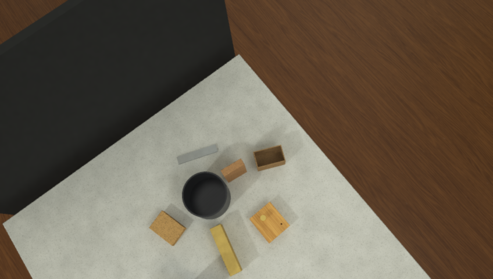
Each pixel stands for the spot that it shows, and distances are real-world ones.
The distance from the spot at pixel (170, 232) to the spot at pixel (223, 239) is 151 mm.
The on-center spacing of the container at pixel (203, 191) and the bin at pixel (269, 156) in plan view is 200 mm.
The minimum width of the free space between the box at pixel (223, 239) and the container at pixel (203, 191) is 22 mm.
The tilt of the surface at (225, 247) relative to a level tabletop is 1 deg.
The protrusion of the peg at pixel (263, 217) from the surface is 18 mm.
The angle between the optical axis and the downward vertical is 16 deg.
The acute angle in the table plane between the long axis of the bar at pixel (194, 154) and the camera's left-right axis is 18 deg.
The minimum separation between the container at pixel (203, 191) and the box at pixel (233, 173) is 8 mm.
